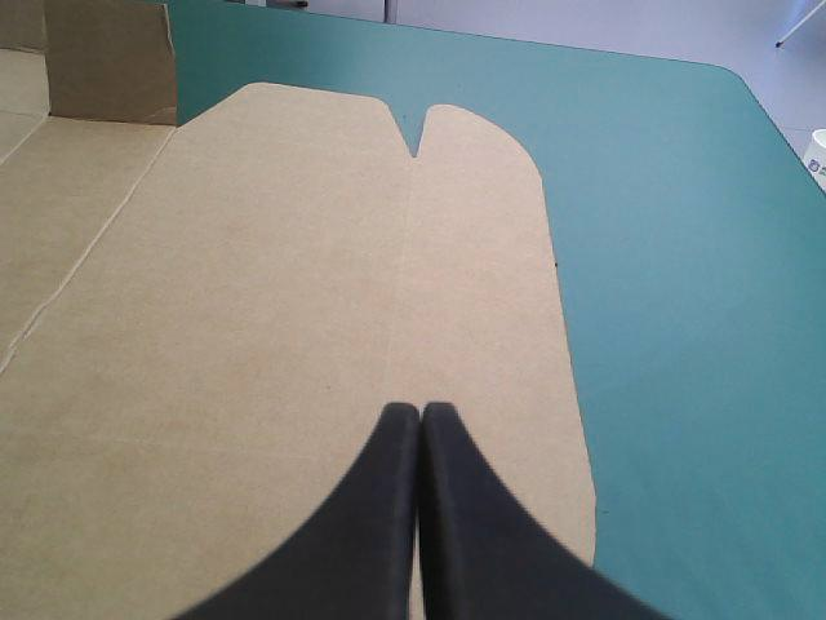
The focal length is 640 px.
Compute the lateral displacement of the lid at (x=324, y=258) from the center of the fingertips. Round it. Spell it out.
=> Six centimetres left
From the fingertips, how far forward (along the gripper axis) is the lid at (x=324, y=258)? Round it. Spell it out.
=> Twenty-seven centimetres
